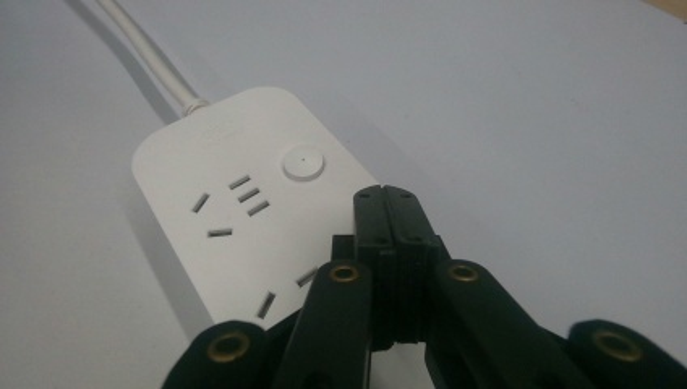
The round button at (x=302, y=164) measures 15 mm across.
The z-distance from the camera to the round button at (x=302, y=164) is 125 mm.
